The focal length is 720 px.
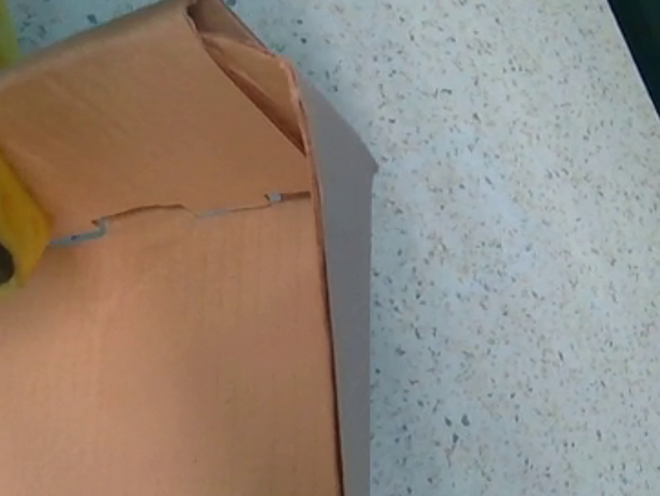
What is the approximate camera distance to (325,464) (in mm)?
121

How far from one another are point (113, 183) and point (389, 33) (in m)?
0.192

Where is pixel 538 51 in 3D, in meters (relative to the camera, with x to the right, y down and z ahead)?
(0.105, -0.098, 0.364)

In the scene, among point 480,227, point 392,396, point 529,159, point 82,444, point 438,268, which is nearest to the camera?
point 82,444

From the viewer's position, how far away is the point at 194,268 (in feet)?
0.471

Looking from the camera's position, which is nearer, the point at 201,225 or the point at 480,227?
the point at 201,225

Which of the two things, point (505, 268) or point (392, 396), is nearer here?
point (392, 396)

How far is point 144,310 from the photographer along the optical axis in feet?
0.477

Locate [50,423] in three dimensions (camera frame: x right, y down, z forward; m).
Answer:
(-0.058, 0.037, 0.146)

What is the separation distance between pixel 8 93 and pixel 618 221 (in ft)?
1.055

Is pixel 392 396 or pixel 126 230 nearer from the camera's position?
pixel 126 230

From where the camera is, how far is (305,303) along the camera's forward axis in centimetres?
13.2

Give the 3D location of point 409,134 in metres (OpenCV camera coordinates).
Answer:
(0.032, -0.045, 0.288)

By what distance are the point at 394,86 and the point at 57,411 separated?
0.193m

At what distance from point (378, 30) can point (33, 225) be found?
0.196m

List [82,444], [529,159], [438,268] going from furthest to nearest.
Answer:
1. [529,159]
2. [438,268]
3. [82,444]

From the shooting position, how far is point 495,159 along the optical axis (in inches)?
12.49

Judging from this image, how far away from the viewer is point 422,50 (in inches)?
12.14

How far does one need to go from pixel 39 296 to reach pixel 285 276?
0.060 metres

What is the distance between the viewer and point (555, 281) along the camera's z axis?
1.047 ft

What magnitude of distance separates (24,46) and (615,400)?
0.906 ft

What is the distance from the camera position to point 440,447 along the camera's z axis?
0.249 metres

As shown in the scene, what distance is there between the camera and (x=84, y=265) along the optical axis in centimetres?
15.5
